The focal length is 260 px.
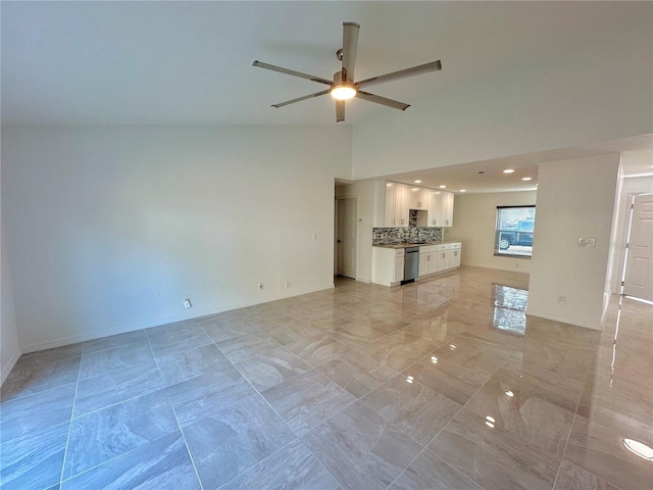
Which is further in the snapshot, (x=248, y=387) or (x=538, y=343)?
(x=538, y=343)

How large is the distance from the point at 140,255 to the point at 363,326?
10.7ft

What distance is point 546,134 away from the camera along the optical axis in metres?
3.12

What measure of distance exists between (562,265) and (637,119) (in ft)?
6.56

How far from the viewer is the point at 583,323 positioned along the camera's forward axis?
362cm

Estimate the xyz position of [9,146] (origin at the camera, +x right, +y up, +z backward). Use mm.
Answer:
(-3411, 1060, -2752)

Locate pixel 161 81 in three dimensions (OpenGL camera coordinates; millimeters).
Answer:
(-1578, 1568, -2447)

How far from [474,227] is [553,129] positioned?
19.5ft

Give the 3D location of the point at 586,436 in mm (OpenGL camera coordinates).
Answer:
(1820, -1341, -1791)

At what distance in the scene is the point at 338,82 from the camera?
87.1 inches

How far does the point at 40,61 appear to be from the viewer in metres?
1.90

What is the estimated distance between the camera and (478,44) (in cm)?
272

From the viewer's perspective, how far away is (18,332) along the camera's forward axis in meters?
2.89

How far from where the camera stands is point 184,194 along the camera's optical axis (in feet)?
12.4

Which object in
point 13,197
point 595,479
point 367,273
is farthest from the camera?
point 367,273

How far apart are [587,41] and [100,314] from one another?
6554mm

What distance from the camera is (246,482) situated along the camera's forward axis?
1479 millimetres

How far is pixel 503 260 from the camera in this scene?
25.8 ft

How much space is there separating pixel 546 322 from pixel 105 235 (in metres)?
6.25

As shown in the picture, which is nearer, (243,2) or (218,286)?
(243,2)

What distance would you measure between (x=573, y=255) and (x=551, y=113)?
201 centimetres

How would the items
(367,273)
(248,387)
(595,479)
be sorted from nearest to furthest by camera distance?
(595,479) → (248,387) → (367,273)

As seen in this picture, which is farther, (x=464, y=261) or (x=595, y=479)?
(x=464, y=261)
